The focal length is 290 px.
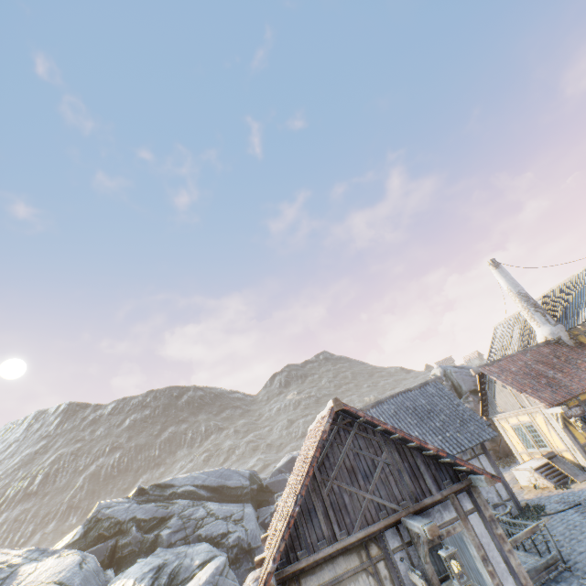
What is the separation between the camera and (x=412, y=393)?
15.6 meters

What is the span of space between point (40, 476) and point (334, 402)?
334 feet

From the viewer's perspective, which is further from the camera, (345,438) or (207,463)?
(207,463)

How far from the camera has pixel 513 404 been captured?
1623 cm

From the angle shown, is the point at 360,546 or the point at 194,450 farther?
the point at 194,450

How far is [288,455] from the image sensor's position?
33594 mm

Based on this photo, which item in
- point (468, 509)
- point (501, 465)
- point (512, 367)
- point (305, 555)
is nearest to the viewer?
point (305, 555)

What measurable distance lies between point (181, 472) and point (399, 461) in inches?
2986

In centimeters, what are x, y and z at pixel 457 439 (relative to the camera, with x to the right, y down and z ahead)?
(715, 639, 1275)

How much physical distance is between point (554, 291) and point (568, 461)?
12.1 m

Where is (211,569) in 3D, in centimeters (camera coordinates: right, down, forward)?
(-370, 1262, 1339)

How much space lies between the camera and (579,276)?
1931cm

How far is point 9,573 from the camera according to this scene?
13336 mm

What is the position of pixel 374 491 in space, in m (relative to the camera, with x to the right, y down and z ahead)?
(2.07, 5.07, 7.49)

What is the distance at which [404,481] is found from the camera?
25.0 ft

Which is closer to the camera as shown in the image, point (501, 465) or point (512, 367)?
point (512, 367)

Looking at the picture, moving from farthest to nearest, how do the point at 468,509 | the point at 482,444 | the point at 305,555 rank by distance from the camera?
the point at 482,444, the point at 468,509, the point at 305,555

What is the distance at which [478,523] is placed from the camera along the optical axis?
24.5ft

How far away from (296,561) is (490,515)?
201 inches

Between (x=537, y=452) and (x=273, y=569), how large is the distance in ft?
54.4

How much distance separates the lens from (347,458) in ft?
25.7

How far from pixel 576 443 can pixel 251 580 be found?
50.9ft

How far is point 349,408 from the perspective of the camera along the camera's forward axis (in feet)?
25.7
